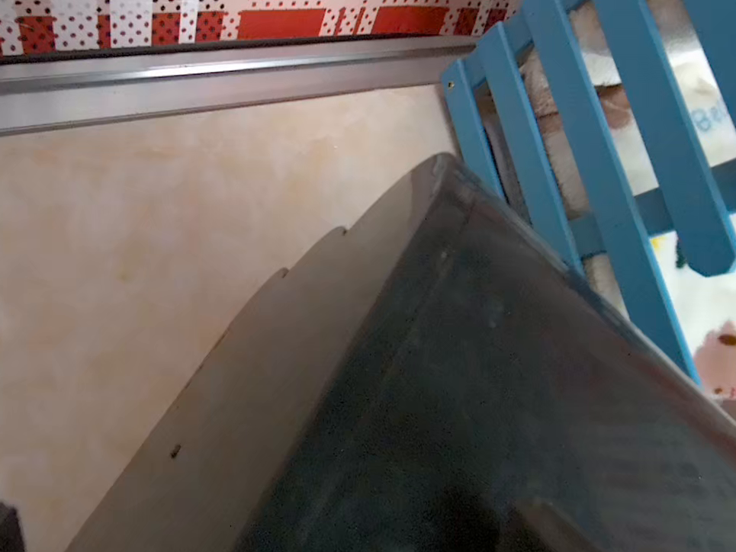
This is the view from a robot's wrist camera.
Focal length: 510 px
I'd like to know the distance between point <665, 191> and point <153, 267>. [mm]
roughly 258 mm
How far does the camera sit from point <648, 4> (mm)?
roughly 279 mm
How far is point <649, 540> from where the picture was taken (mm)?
roughly 125 mm
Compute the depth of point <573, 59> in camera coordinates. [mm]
roughly 308 mm
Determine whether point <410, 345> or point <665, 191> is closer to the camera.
point <410, 345>
